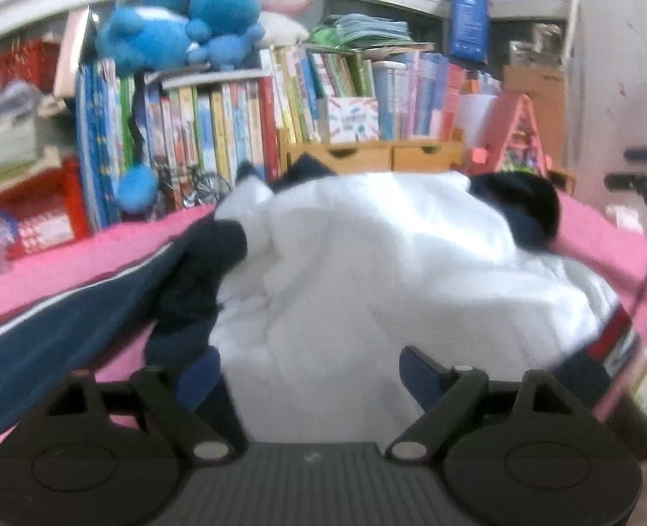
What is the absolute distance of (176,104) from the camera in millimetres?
495

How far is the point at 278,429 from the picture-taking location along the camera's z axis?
170mm

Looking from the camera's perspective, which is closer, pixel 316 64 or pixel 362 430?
pixel 362 430

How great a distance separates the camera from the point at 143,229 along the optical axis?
18.60 inches

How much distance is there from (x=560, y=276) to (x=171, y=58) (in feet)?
2.10

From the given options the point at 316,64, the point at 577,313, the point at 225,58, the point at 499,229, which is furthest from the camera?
the point at 316,64

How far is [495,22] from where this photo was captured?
0.73 metres

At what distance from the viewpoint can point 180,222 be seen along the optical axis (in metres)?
0.49

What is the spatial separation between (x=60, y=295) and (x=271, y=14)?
2.124 feet

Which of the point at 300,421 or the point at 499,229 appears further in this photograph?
the point at 499,229

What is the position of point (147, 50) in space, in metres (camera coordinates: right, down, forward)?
(-0.285, -0.353, 0.417)

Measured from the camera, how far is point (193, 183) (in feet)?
1.80

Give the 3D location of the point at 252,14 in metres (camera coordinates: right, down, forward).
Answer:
(-0.125, -0.459, 0.486)

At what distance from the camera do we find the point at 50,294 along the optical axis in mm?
300

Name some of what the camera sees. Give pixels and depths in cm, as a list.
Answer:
- pink cover [64, 272]: 35.0 cm

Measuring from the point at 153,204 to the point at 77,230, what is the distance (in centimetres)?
13.9

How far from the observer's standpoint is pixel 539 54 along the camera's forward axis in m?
0.62

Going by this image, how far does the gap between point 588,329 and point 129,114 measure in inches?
25.93
